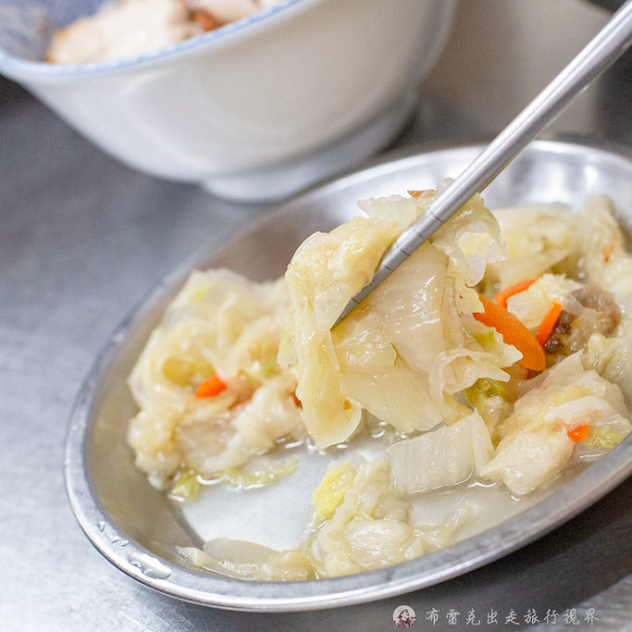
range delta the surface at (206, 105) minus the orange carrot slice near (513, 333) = 5.1 cm
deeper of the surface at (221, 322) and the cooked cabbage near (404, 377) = the surface at (221, 322)
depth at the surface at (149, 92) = 32.2 cm
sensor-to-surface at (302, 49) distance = 32.3 cm
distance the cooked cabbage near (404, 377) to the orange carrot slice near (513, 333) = 2.7 cm
